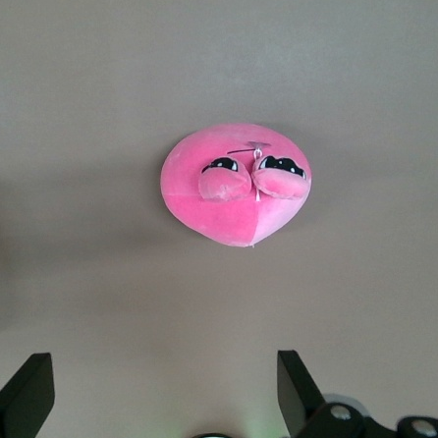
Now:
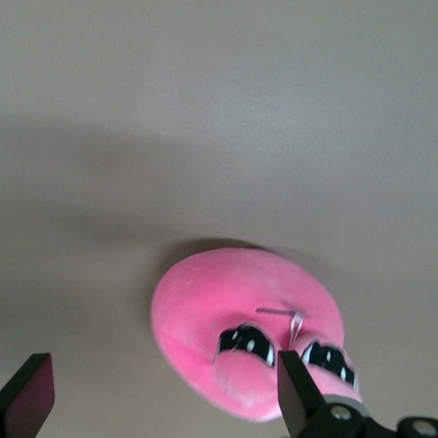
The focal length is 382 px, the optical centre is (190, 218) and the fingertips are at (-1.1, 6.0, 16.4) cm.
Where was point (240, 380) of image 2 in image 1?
[213, 183]
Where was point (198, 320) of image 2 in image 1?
[189, 174]
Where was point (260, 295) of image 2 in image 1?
[228, 143]
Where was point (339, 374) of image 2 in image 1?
[289, 170]
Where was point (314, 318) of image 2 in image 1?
[272, 148]
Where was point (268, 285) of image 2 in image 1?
[234, 137]
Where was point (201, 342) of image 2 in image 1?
[193, 186]
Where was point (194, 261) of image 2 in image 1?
[180, 142]
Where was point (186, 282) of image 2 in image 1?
[176, 155]
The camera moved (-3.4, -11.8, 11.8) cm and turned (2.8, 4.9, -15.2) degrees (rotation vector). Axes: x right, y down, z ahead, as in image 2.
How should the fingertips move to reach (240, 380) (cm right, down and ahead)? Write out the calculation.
Same point in image 1: (213, 183)
Lens distortion: small
With the camera's turn undone = (213, 183) rotated by (-2.8, -4.9, 15.2) degrees = (187, 205)
Shift in y = 205 - 380 = -175 px
Pixels from centre = 205 - 218 = -13 px
Depth = (focal length × move down - pixels from centre × move ahead) / shift = (382 × (-11.8) - (-13) × 11.8) / (-175) = (-4507.6 - (-153.4)) / (-175) = -4354.2 / (-175) = 24.9 cm
Right of the camera ≈ 3.2 cm
Down from the camera ≈ 10.7 cm
Offset = (right, down, depth) - fingertips = (3.2, 10.7, 24.9) - (-1.1, 6.0, 16.4) = (4.3, 4.7, 8.5) cm
Between the fingers? no
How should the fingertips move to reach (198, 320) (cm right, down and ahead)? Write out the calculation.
Same point in image 1: (189, 174)
Lens distortion: small
With the camera's turn undone = (189, 174) rotated by (-2.8, -4.9, 15.2) degrees = (166, 189)
Shift in y = 189 - 320 = -131 px
Pixels from centre = 189 - 218 = -29 px
Depth = (focal length × move down - pixels from centre × move ahead) / shift = (382 × (-11.8) - (-29) × 11.8) / (-131) = (-4507.6 - (-342.2)) / (-131) = -4165.4 / (-131) = 31.8 cm
Right of the camera = (x - centre x) × depth / focal length = (198 - 190) × 31.8 / 382 = 0.7 cm
Down from the camera = (y - centre y) × depth / focal length = (320 - 218) × 31.8 / 382 = 8.5 cm
Offset = (right, down, depth) - fingertips = (0.7, 8.5, 31.8) - (-1.1, 6.0, 16.4) = (1.8, 2.5, 15.4) cm
Between the fingers? no
